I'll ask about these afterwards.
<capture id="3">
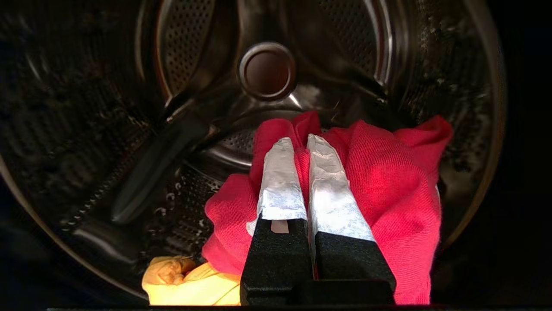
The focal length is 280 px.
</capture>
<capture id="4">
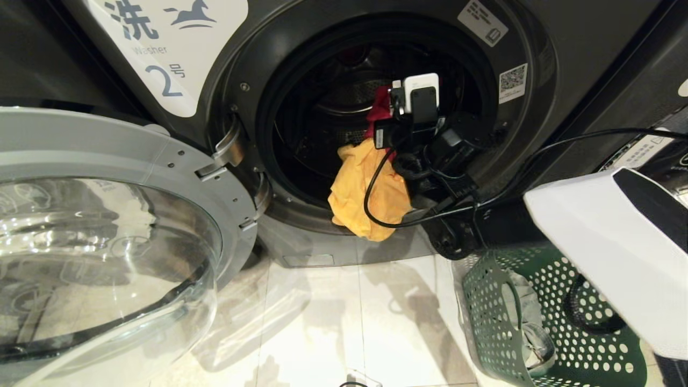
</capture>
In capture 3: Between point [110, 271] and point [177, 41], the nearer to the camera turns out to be point [110, 271].
